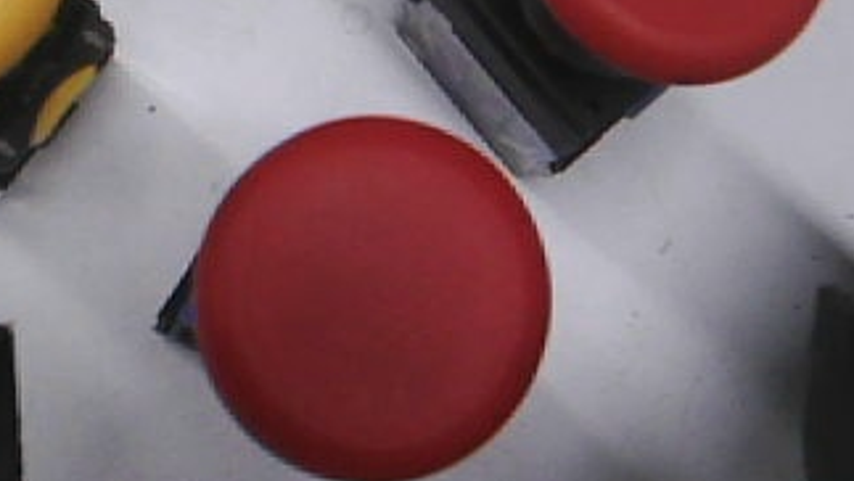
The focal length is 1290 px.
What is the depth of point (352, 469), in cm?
13.2
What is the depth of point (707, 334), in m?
0.22
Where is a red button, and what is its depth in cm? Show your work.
Pixel: (371, 278)
Edge pixels: (372, 120), (372, 479)
Span in pixels = 479 - 120 = 359 px
Physical span: about 3.7 cm
Depth = focal length * physical span / span in pixels = 1290 * 3.7 / 359 = 13.3 cm
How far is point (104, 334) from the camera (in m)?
0.20
